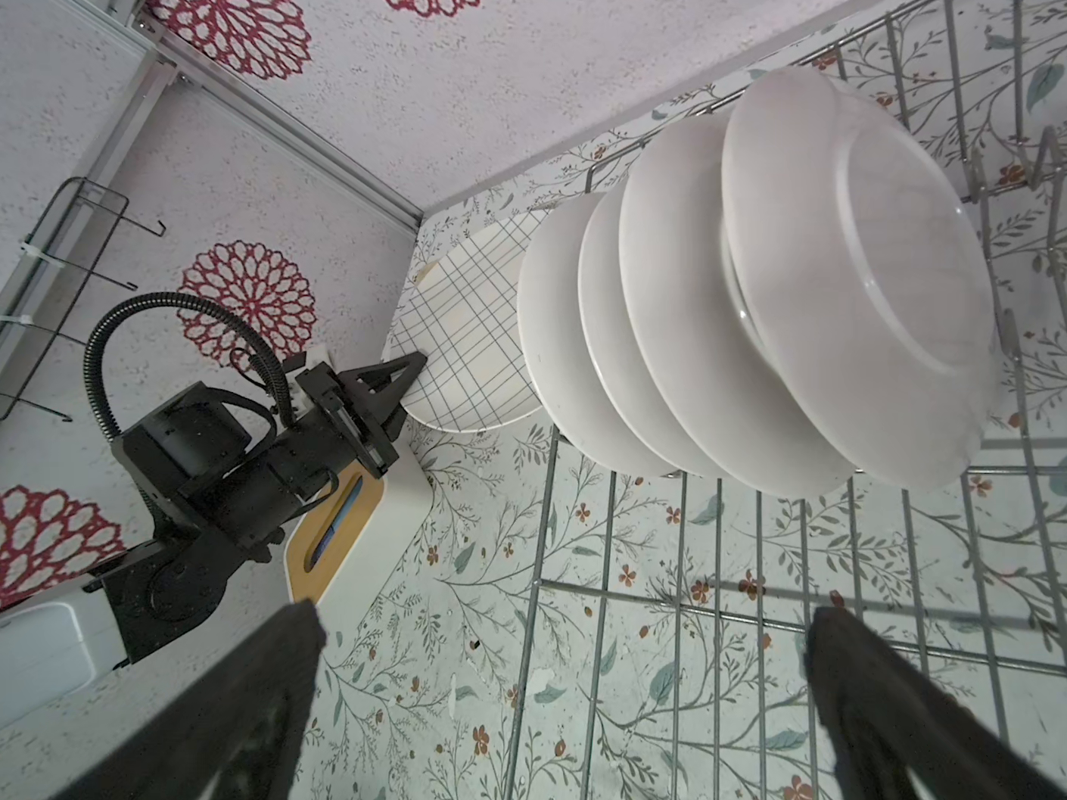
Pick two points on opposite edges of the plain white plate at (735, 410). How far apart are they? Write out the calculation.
Physical size ~ 16.8 cm
Opposite edges: (650, 142), (778, 495)
Apparent size = sqrt((778 - 650)**2 + (495 - 142)**2) = 375 px
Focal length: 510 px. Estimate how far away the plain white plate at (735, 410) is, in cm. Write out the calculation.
Distance = focal length * physical size / apparent size = 510 * 16.8 / 375 = 22.8 cm
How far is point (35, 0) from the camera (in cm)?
55.4
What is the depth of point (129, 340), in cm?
59.4
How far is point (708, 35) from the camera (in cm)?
51.8
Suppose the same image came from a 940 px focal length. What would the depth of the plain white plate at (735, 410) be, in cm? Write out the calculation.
Distance = focal length * physical size / apparent size = 940 * 16.8 / 375 = 42.1 cm
